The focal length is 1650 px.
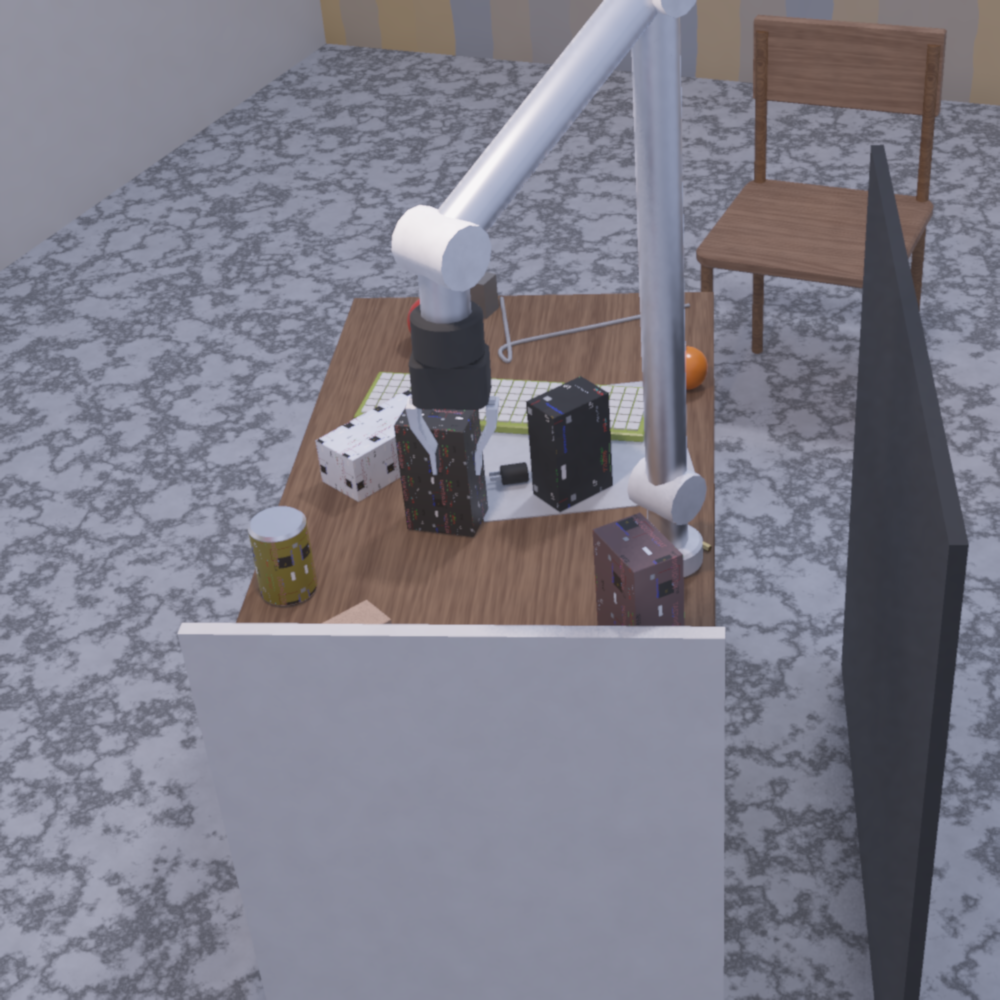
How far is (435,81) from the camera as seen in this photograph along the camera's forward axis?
582.9 centimetres

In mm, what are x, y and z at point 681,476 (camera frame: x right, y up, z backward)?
(223, 29, -2029)

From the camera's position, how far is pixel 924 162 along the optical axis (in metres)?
3.67

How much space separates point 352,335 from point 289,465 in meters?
1.23

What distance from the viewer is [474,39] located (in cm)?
595.7

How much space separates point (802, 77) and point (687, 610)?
201.8 cm

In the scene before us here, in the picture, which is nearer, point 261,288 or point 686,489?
point 686,489

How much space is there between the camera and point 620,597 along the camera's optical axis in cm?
189.1

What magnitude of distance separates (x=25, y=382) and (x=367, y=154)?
1.55m

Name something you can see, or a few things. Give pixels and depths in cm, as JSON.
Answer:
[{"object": "can", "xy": [282, 556], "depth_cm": 206.3}]

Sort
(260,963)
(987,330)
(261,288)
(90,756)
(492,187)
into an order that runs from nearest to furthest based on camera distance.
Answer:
(492,187), (260,963), (90,756), (987,330), (261,288)

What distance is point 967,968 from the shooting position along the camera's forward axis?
256.0 cm

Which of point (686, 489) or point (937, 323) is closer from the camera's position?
point (686, 489)

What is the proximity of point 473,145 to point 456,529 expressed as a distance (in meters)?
3.35

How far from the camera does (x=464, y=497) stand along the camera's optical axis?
7.105 feet

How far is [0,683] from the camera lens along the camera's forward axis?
3300 millimetres

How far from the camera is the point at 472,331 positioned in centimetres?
164.9

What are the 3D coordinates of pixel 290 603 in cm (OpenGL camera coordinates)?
(-26.7, -13.2, -210.6)
